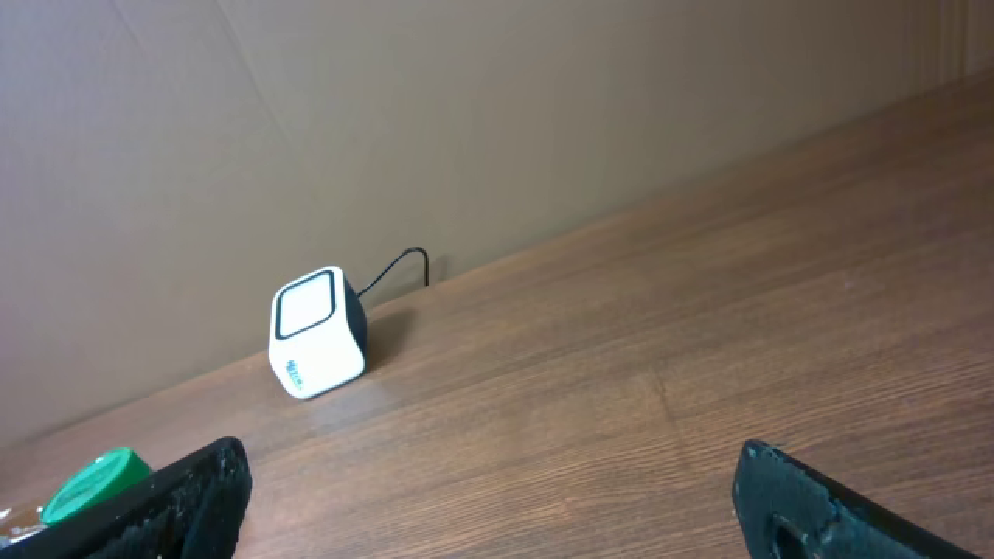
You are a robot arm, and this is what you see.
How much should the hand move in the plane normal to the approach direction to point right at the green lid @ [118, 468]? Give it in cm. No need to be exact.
left by 28 centimeters / down by 21 centimeters
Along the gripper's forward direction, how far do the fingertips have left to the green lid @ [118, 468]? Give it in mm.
208 millimeters
